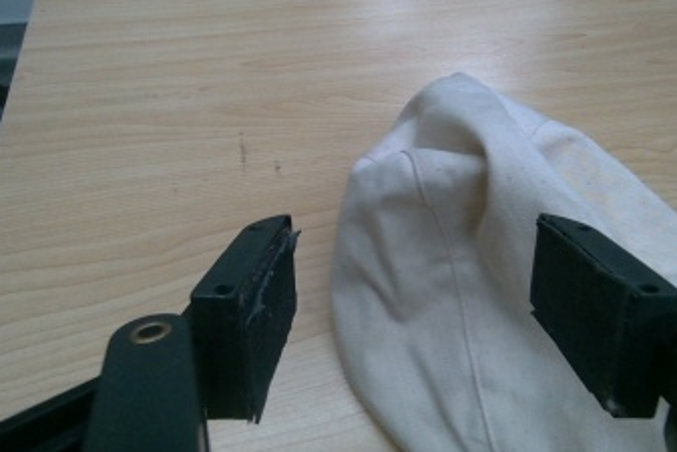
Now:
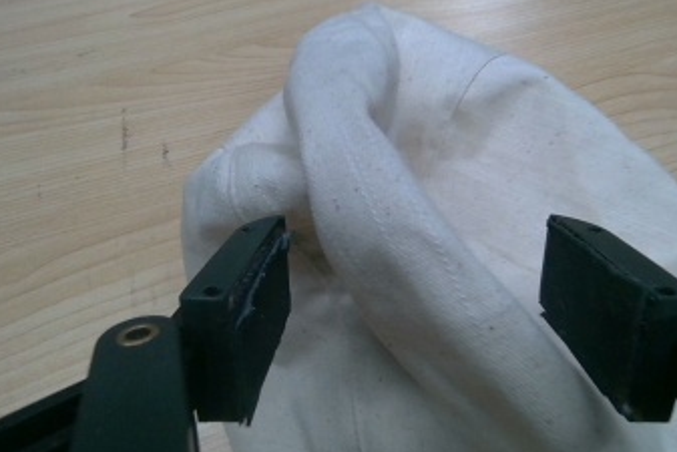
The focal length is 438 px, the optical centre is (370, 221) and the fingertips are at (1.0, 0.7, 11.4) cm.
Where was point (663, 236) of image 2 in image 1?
[672, 254]
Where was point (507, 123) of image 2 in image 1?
[556, 167]
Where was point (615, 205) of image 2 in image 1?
[636, 230]
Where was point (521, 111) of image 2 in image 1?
[566, 159]
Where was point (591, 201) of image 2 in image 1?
[619, 227]
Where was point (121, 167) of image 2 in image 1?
[242, 175]
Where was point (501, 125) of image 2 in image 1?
[552, 168]
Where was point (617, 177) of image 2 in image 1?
[637, 210]
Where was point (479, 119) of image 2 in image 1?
[537, 162]
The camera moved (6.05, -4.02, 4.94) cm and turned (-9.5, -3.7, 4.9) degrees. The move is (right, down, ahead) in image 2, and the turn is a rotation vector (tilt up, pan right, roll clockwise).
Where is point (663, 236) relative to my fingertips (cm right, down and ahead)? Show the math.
Same point in image 1: (672, 254)
Lens distortion: small
With the camera's turn undone = (672, 254) rotated by (9.5, 3.7, -4.9) degrees = (717, 152)
Shift in y = 152 - 236 = -84 px
Pixels from centre = 152 - 221 = -69 px
Depth = (focal length * move down - pixels from centre * move ahead) / shift = (438 * (-4.02) - (-69) * 4.94) / (-84) = (-1760.76 - (-340.86)) / (-84) = -1419.9 / (-84) = 16.9 cm
Right of the camera ~ 11.5 cm
Down from the camera ~ 0.6 cm
From the fingertips = (right, down, depth) - fingertips = (11.5, 0.6, 16.9) - (1.0, 0.7, 11.4) = (10.5, -0.1, 5.5) cm
Between the fingers? no
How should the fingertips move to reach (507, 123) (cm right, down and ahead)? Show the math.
Same point in image 1: (556, 167)
Lens distortion: small
With the camera's turn undone = (556, 167) rotated by (9.5, 3.7, -4.9) degrees = (590, 70)
Shift in x = 590 - 507 = 83 px
Pixels from centre = 590 - 370 = 220 px
Depth = (focal length * move right - pixels from centre * move ahead) / shift = (438 * 6.05 - 220 * 4.94) / 83 = (2649.9 - 1086.8) / 83 = 1563.1 / 83 = 18.8 cm
Right of the camera = (x - centre x) * depth / focal length = (507 - 370) * 18.8 / 438 = 5.9 cm
Down from the camera = (y - centre y) * depth / focal length = (123 - 221) * 18.8 / 438 = -4.2 cm
From the fingertips = (right, down, depth) - fingertips = (5.9, -4.2, 18.8) - (1.0, 0.7, 11.4) = (4.9, -4.9, 7.4) cm
Between the fingers? no
